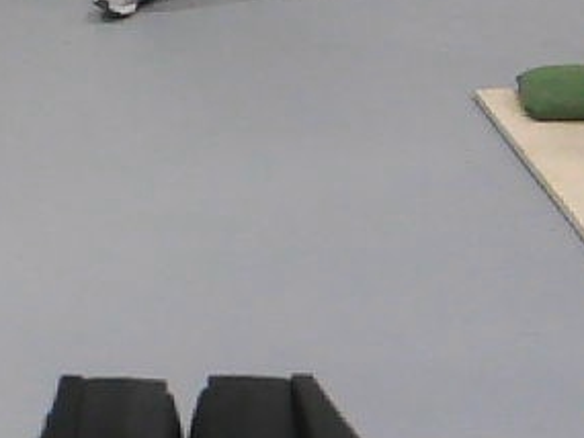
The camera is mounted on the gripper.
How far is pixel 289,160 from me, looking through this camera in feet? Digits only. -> 7.0
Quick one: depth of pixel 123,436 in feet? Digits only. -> 0.4
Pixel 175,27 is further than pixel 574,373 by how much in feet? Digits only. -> 4.1
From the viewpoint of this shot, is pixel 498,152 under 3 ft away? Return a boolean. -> False
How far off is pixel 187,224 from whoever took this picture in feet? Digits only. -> 6.2
